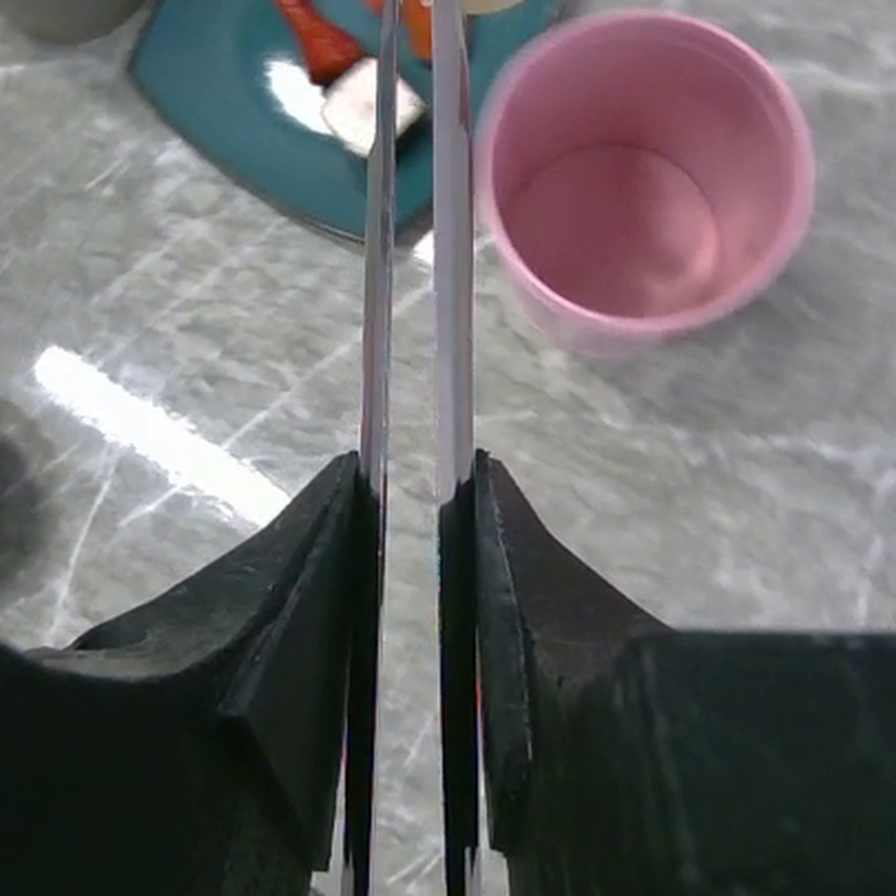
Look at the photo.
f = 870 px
Q: How wide is the pink container seen at 644,160 where the fingers would close on it? Answer in a sentence.
A: The breadth of the pink container seen at 644,160 is about 10.6 centimeters.
Q: how far away is the teal plate seen at 217,63 from the pink container seen at 644,160
Answer in a sentence.
A: The distance of the pink container seen at 644,160 from the teal plate seen at 217,63 is about 22.2 centimeters.
